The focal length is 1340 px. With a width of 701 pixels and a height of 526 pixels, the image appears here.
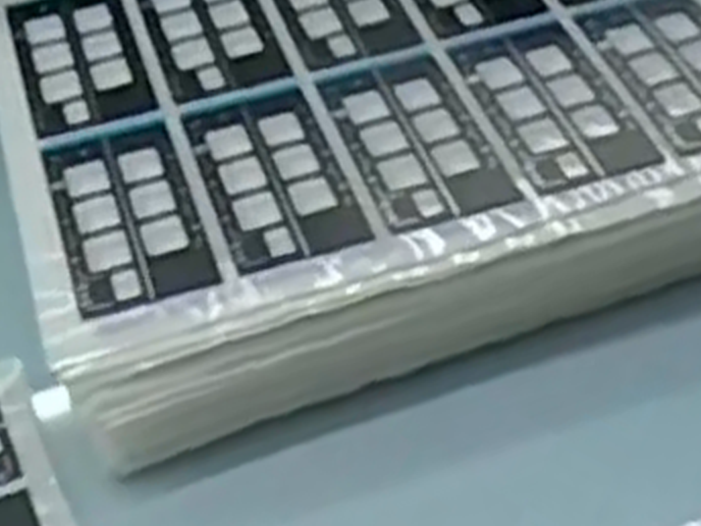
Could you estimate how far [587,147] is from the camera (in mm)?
459

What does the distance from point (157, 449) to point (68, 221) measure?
0.089m

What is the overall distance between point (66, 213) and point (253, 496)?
116 millimetres

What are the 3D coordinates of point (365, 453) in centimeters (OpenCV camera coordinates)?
(0.5, 6.2, 43.6)

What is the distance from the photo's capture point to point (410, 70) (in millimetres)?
494

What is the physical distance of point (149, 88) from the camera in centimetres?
50.0

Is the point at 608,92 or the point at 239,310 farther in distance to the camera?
the point at 608,92

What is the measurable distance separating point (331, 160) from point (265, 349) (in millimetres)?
84

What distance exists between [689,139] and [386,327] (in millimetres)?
125

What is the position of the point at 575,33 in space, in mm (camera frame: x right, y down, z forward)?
(84, -85, 506)

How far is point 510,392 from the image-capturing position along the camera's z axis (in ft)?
1.454

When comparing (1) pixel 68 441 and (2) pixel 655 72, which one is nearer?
(1) pixel 68 441

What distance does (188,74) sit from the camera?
0.505 metres

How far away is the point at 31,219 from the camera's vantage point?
45.3 centimetres

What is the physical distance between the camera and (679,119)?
1.524 ft

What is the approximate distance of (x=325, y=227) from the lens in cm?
43.5

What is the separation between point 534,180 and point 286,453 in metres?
0.123

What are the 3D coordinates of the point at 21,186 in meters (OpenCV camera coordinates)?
(-0.114, -0.026, 0.465)

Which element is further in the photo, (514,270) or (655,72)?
(655,72)

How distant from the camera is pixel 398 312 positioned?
417 mm

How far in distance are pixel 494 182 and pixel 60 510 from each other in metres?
0.176
